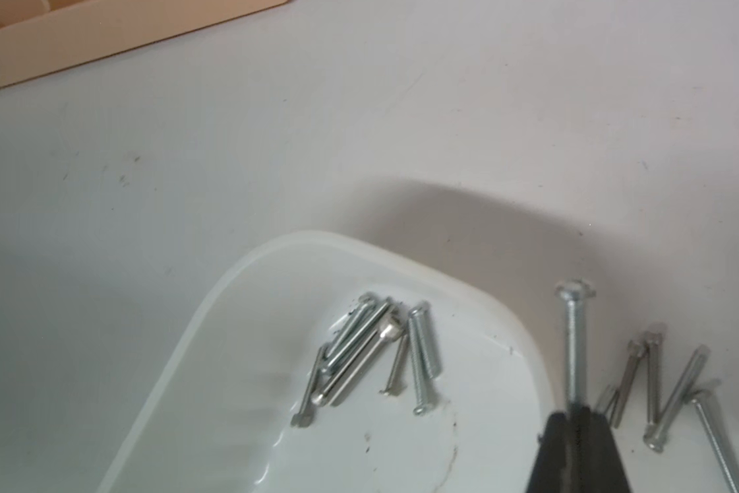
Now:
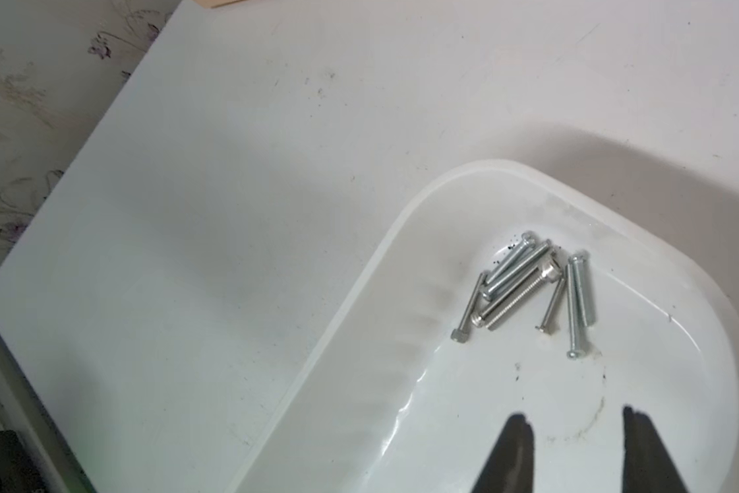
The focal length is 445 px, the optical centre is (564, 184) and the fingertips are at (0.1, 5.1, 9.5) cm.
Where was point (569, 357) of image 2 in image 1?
[417, 414]
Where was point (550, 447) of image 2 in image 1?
out of view
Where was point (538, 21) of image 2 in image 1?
[363, 76]
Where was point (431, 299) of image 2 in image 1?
[264, 389]
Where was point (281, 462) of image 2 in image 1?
out of view
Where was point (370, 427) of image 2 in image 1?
out of view
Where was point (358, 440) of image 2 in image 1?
out of view
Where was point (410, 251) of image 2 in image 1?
[223, 346]
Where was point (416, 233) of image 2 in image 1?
[225, 327]
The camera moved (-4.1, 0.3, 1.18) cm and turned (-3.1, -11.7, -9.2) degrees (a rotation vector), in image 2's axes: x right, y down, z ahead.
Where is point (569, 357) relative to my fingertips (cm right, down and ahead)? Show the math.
Same point in image 1: (417, 414)
Lens distortion: small
Corrected for the turn = (417, 414) rotated by (3.1, 11.7, 9.2) degrees = (485, 356)
Disparity in x = 485 - 569 = -84 px
Pixels from centre = 485 - 564 = -79 px
Depth = (focal length * move right - pixels from centre * move ahead) / disparity = (445 * (-4.1) - (-79) * 1.18) / (-84) = (-1824.5 - (-93.22)) / (-84) = -1731.28 / (-84) = 20.6 cm
Right of the camera: about 0.2 cm
Down from the camera: about 7.5 cm
From the fingertips = (right, down, depth) - fingertips = (0.2, 7.5, 20.6) - (0.1, 5.1, 9.5) = (0.1, 2.4, 11.1) cm
Between the fingers? no
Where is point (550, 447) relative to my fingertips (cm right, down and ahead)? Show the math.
Same point in image 1: out of view, so can't triangulate
Depth by eye: about 20.5 cm
Right of the camera: about -0.6 cm
Down from the camera: about 11.3 cm
From the fingertips = (right, down, depth) - fingertips = (-0.6, 11.3, 20.5) - (0.1, 5.1, 9.5) = (-0.7, 6.2, 11.0) cm
Between the fingers? no
